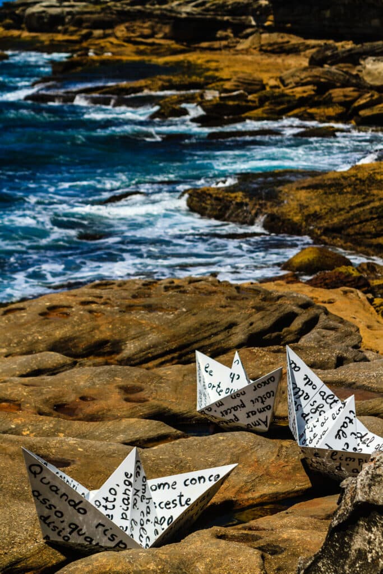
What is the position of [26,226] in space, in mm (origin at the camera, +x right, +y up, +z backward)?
(-4646, 1699, -20297)

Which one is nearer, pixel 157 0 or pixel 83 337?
pixel 83 337

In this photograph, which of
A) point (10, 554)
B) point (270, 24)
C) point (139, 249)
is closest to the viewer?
point (10, 554)

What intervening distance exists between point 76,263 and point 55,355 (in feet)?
27.1

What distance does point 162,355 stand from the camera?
9539mm

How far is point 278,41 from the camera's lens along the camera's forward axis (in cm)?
5497

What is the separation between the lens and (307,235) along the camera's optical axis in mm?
17688

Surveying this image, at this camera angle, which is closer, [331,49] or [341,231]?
[341,231]

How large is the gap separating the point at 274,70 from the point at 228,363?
39399 mm

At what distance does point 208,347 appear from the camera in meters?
9.63

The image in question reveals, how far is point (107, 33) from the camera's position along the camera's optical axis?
6588 cm

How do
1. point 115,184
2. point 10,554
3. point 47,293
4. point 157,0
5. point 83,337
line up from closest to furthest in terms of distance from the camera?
point 10,554, point 83,337, point 47,293, point 115,184, point 157,0

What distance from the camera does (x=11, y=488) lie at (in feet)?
18.2

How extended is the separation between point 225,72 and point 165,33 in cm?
1978

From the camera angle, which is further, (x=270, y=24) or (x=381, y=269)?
(x=270, y=24)

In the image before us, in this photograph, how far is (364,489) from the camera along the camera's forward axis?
11.3 feet

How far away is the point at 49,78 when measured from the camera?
47.9 metres

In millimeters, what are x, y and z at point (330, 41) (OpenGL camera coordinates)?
(10955, 19448, -56969)

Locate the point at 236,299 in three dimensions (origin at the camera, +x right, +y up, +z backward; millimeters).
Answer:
(662, -184, -10500)

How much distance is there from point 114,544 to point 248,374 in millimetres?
4316

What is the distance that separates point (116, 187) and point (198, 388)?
691 inches

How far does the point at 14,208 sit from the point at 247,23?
4532 centimetres

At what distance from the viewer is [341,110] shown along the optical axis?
3416cm
